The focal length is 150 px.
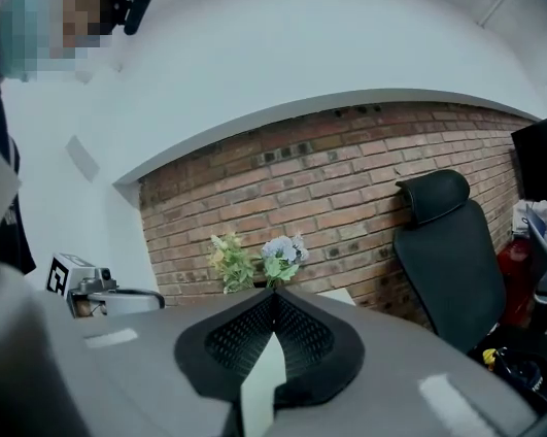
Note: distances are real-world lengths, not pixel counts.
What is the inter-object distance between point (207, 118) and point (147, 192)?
0.523m

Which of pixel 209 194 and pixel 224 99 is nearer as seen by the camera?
pixel 224 99

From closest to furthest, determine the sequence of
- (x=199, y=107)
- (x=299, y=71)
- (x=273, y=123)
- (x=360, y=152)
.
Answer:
1. (x=299, y=71)
2. (x=199, y=107)
3. (x=360, y=152)
4. (x=273, y=123)

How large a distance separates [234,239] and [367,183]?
513 millimetres

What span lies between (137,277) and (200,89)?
872 millimetres

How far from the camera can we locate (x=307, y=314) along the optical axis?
69 mm

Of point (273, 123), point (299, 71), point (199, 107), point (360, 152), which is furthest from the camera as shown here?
point (273, 123)

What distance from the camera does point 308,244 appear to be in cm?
56.1

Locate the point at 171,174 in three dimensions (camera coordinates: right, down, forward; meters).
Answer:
(-0.485, -0.203, 0.647)

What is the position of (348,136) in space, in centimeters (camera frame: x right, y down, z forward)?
(29.4, -31.8, 52.7)

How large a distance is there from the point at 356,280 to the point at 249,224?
46.7 centimetres

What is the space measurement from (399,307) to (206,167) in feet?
3.350

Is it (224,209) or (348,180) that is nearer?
(348,180)

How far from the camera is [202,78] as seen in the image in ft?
1.482

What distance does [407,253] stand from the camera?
34.8 cm

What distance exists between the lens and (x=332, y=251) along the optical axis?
548 mm

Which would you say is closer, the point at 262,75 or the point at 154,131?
the point at 262,75

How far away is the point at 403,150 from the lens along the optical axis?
49.1cm

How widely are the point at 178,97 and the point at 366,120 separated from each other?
2.524ft

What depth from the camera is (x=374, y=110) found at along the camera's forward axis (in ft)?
1.643

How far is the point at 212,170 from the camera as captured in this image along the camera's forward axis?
2.015 ft

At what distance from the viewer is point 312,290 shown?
560 mm

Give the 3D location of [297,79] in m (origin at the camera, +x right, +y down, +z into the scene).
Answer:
(0.078, -0.459, 0.406)
